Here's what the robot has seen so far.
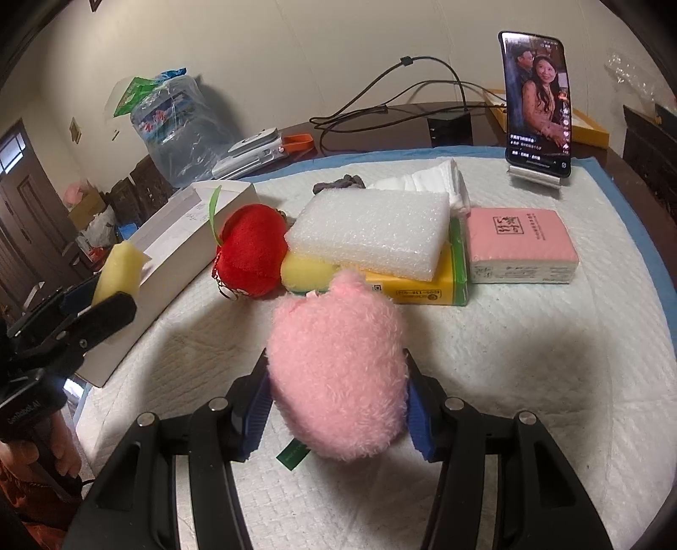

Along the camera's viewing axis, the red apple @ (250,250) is 15.8 cm out.
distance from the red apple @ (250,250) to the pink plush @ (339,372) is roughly 10.5 cm
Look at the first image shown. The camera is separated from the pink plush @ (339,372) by 8.6 cm.
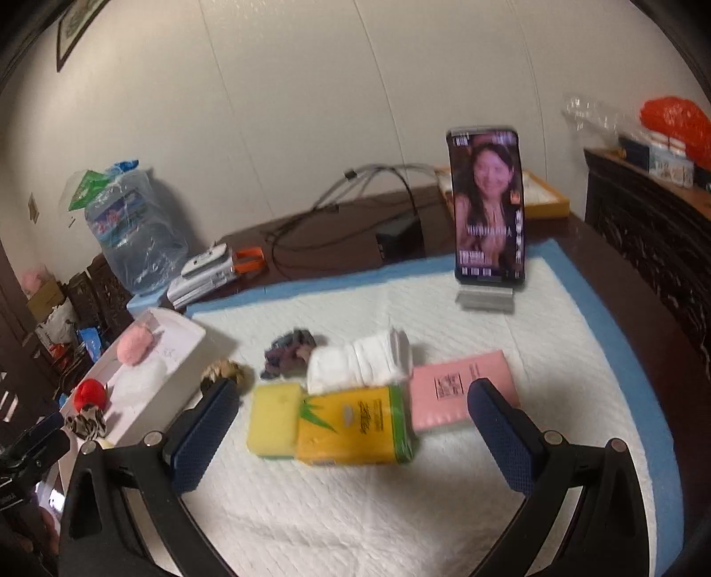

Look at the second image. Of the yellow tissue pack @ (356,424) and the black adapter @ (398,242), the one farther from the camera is the black adapter.
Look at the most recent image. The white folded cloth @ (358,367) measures 3.4 cm across.
